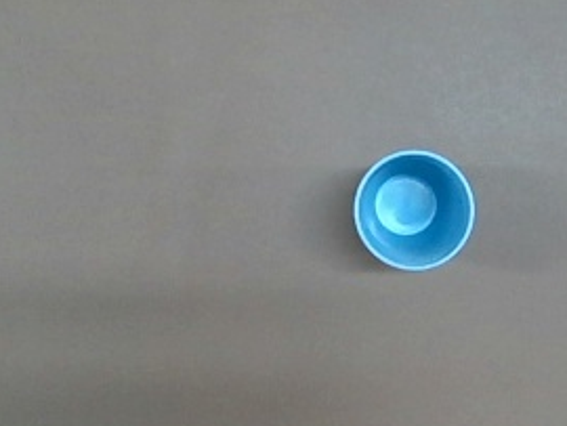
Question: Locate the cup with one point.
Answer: x=410, y=206

